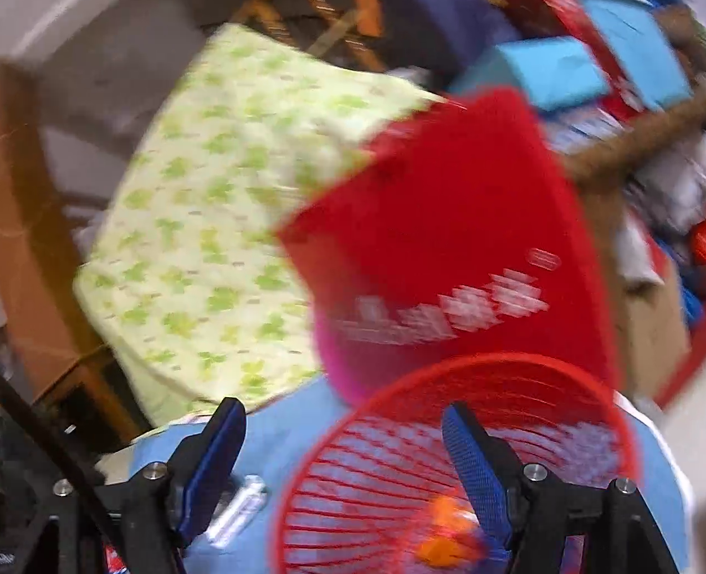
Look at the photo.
The basket seen at (451,491) lies at roughly 279 millimetres from the camera.
From the lens, the point at (595,99) is about 452 millimetres away.
Along the camera's viewing axis, the point at (395,285) is 319 millimetres out.
The depth of the point at (119,197) exceeds that of the point at (341,405) by 523 millimetres.
